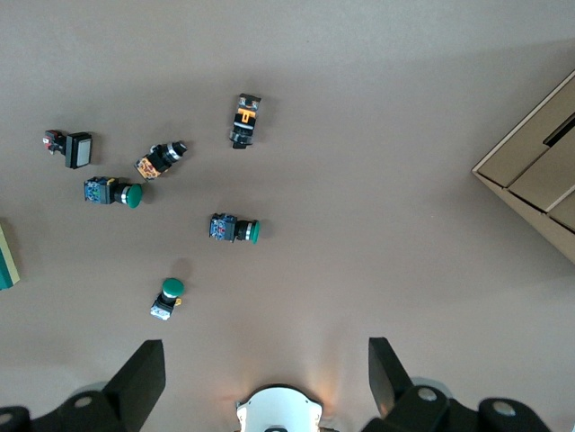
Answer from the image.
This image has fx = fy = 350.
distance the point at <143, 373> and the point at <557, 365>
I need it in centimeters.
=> 89.3 cm
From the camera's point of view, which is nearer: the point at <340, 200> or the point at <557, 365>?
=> the point at <340, 200>
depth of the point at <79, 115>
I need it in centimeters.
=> 51.6 cm
